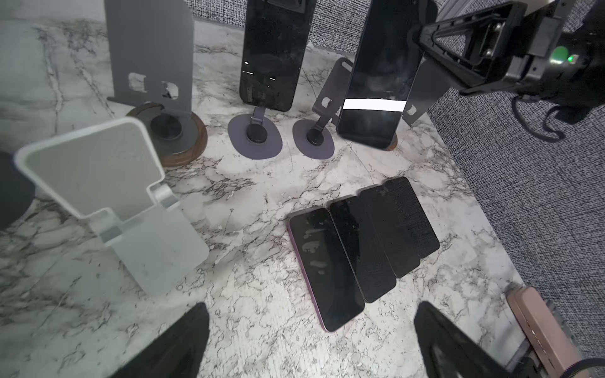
The spot at pixel (131,19) is how far from the camera (cm)?
Answer:
About 18.6 centimetres.
How much distance lies between the spot at pixel (550,32) and the spot at pixel (368,118), point to point (cm)?
Answer:
About 16.5 centimetres.
What's the straight distance from the spot at pixel (449,158) over to the spot at pixel (411,156) (cm)?
Answer:
About 15.5 centimetres.
Is the spot at pixel (368,118) less than 50 centimetres from the camera? Answer yes or no.
Answer:
Yes.
Find the depth of the spot at pixel (367,88). (Unit: cm)
Answer:
About 25.5 centimetres.
Find which of the spot at pixel (411,156) and the spot at pixel (346,158) lies farther from the camera.
Answer:
The spot at pixel (411,156).
How far away does the spot at pixel (550,32) sit from the point where this was shot (cm)?
Answer:
About 18.0 centimetres.
In three-dimensional space, how far apart are the spot at pixel (346,158) and the spot at pixel (367,88) (cm)?
Answer:
About 16.1 centimetres.
